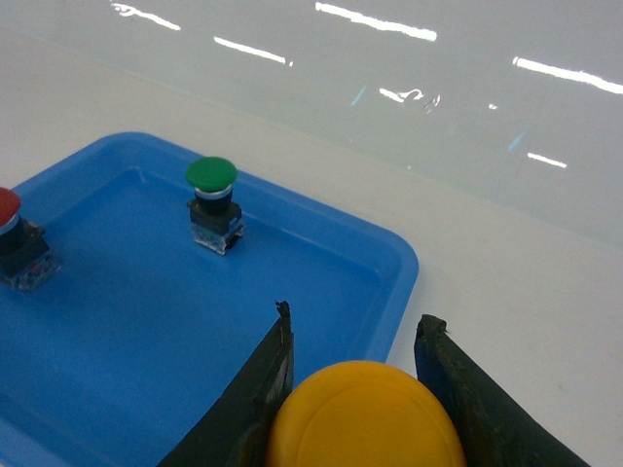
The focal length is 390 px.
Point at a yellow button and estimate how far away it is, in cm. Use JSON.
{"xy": [365, 419], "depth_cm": 6.9}
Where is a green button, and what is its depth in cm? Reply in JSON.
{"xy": [212, 199], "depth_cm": 29.1}
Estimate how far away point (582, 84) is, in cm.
37.8
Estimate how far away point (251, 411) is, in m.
0.066
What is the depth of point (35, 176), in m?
0.332
